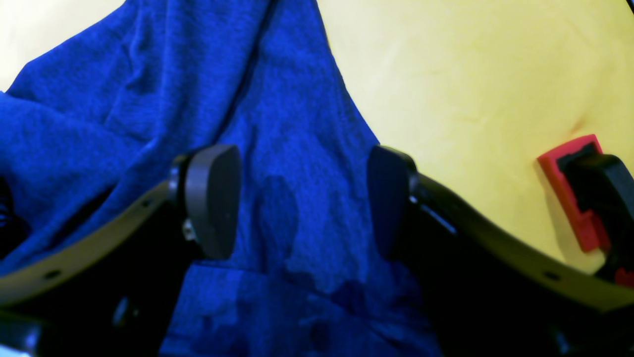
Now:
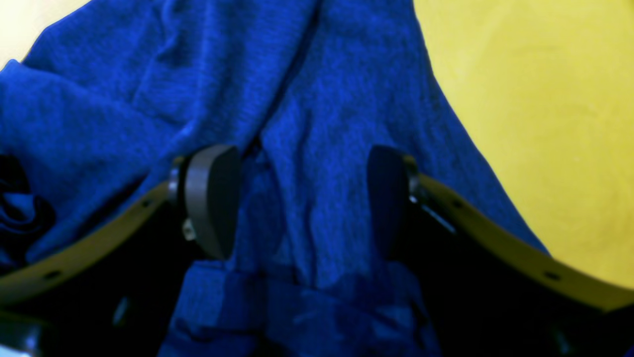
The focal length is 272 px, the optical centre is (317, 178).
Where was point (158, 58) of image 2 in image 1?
[127, 87]
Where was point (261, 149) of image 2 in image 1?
hidden
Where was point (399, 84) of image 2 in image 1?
[322, 103]
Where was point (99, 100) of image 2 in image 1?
[75, 123]
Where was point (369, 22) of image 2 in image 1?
[297, 56]
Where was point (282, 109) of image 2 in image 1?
[231, 125]
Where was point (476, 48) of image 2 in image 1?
[380, 74]
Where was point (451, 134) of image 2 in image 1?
[365, 140]
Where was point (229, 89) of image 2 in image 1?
[186, 111]
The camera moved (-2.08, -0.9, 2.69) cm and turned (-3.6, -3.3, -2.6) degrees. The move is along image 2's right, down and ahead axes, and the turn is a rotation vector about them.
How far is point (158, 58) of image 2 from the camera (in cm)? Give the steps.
Same point in image 1: (127, 87)
Lens distortion: small
Corrected for the turn = (127, 87) rotated by (3.6, 3.3, 2.6) degrees = (150, 63)
Shift in x = 150 − 158 = -8 px, too small to triangulate
Depth by eye ≈ 12.8 cm
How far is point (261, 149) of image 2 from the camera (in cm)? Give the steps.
Same point in image 1: hidden, so can't triangulate
Depth by eye ≈ 12.5 cm
